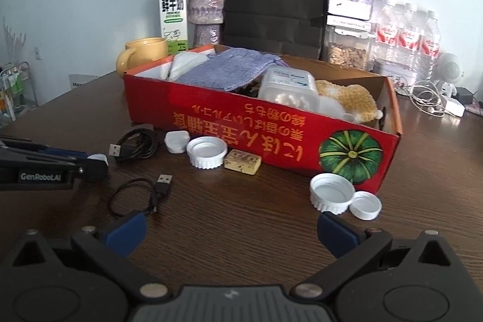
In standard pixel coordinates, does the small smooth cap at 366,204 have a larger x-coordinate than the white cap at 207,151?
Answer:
yes
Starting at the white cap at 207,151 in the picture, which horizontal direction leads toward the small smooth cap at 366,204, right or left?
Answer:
right
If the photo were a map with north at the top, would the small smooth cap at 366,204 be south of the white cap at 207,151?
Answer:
yes
